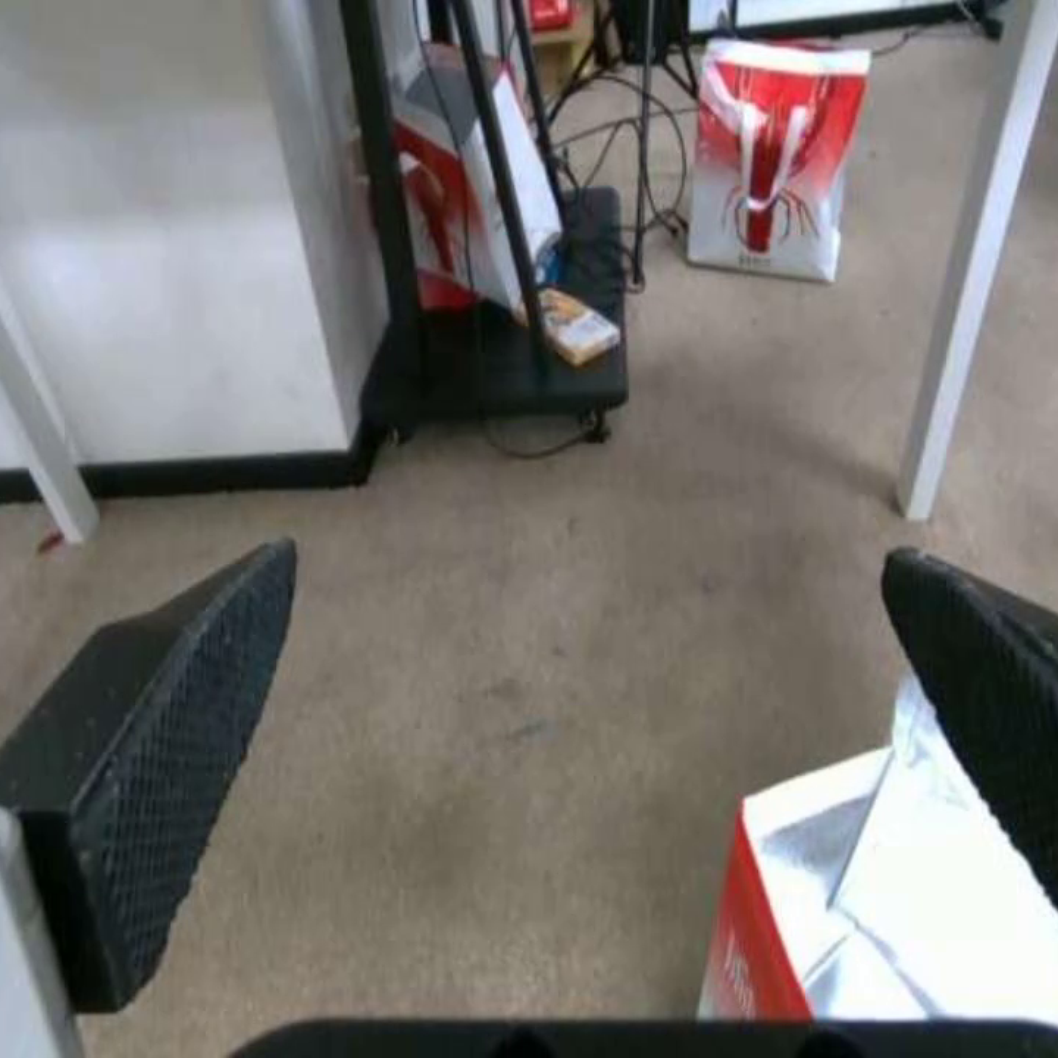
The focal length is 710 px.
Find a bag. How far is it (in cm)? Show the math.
Pixel: (781, 108)
Opposite edges: (697, 146), (843, 165)
Apparent span = √((843 - 697)² + (165 - 146)²) = 147 px
Real span ≈ 26.2 cm
Distance = focal length × real span / apparent span = 710 × 26.2 / 147 = 126.5 cm
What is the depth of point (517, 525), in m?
1.011
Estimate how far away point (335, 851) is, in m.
0.716
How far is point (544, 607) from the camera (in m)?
0.904
